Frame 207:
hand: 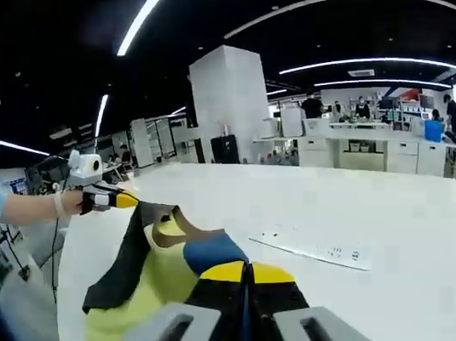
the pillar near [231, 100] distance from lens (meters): 2.82
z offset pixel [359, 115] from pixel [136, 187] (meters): 2.90
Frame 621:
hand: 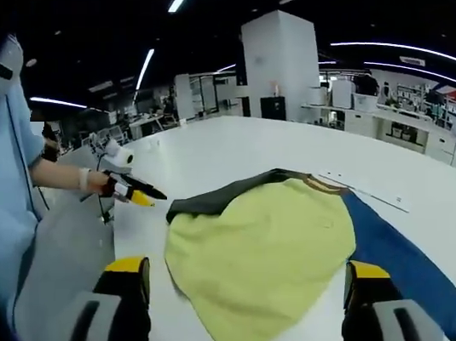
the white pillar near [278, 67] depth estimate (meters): 2.58
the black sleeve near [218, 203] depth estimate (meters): 0.41
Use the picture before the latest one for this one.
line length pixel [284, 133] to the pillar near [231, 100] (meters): 1.08
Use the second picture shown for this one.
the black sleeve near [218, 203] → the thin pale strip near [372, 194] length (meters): 0.39
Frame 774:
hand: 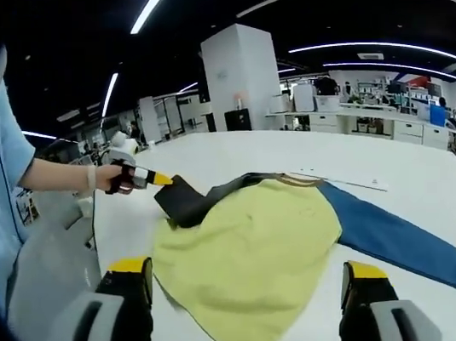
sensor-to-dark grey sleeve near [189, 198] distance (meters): 0.39
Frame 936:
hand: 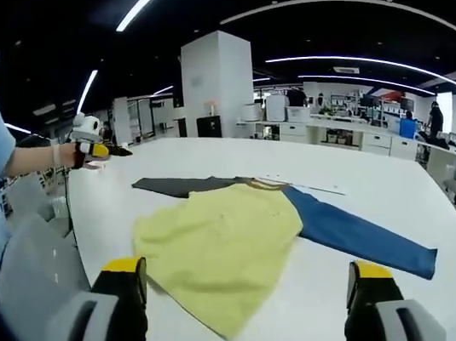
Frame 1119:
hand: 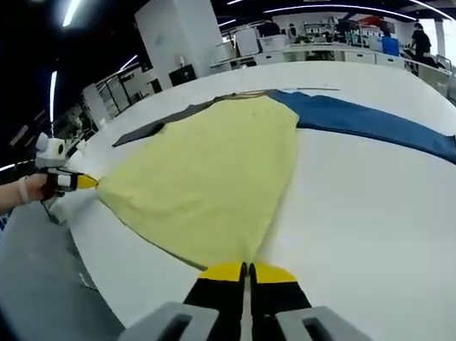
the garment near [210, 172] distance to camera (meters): 0.23
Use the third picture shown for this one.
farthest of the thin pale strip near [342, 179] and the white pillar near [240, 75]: white pillar
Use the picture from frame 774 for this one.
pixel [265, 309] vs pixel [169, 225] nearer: pixel [265, 309]
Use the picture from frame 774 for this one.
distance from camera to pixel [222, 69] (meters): 3.01
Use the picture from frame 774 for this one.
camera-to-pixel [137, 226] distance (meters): 0.41
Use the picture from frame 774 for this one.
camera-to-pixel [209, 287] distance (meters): 0.21
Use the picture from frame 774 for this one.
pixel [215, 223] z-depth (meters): 0.34
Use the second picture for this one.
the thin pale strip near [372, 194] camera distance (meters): 0.34
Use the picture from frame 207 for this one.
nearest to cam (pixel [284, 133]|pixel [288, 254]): pixel [288, 254]
